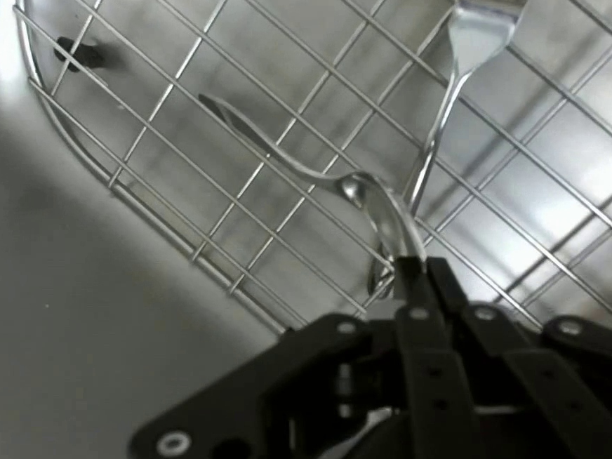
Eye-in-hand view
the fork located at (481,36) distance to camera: 20.6 cm
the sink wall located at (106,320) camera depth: 24.9 cm
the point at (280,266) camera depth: 28.7 cm
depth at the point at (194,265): 29.5 cm
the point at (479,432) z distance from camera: 7.8 cm
